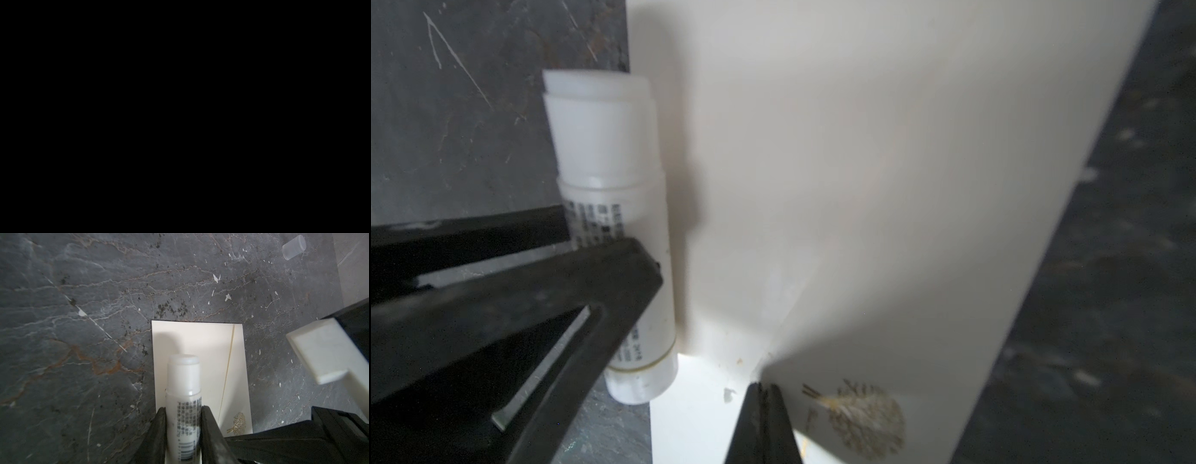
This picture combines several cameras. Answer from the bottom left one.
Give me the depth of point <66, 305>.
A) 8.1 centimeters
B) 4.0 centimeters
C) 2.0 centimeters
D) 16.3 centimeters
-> A
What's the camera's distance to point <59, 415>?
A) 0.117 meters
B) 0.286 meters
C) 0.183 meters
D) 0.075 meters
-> D
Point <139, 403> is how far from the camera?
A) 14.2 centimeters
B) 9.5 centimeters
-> B
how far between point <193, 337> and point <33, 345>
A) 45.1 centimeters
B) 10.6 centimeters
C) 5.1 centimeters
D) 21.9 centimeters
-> B
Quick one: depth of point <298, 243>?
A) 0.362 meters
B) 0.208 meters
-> B
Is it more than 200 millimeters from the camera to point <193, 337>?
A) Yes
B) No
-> B
